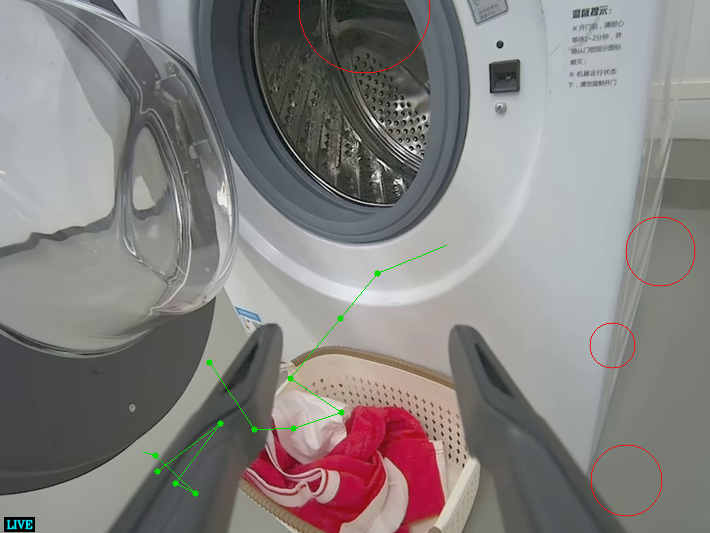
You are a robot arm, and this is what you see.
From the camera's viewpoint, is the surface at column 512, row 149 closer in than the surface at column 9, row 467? no
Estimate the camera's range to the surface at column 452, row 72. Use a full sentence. The distance from the camera to the surface at column 452, row 72 is 34.9 centimetres.
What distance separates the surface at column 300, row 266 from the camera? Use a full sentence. From where the picture was taken, the surface at column 300, row 266 is about 62.2 centimetres away.
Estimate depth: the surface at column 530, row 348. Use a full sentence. Measured from the camera, the surface at column 530, row 348 is 43.8 centimetres away.
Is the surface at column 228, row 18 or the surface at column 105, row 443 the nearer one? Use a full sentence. Looking at the surface at column 228, row 18 and the surface at column 105, row 443, the camera sits closer to the surface at column 105, row 443.
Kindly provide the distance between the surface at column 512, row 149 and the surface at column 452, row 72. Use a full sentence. Measured in 3D, the distance from the surface at column 512, row 149 to the surface at column 452, row 72 is 8.1 centimetres.
